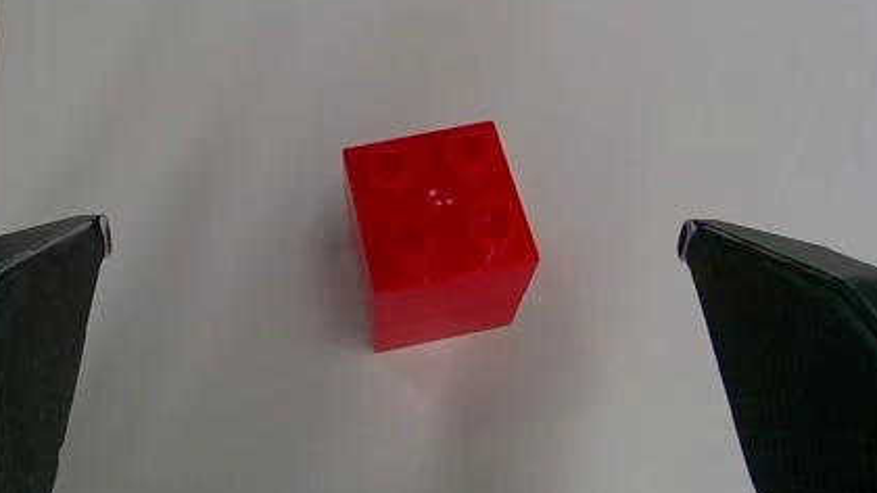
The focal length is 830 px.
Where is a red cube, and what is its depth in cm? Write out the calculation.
Pixel: (437, 222)
Edges: (362, 250), (525, 218)
Apparent size = sqrt((525 - 362)^2 + (250 - 218)^2) = 166 px
Physical size ≈ 3.0 cm
Distance from the camera = focal length * physical size / apparent size = 830 * 3.0 / 166 = 15.0 cm
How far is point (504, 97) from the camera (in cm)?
20.3
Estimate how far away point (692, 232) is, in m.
0.100
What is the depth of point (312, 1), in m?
0.222
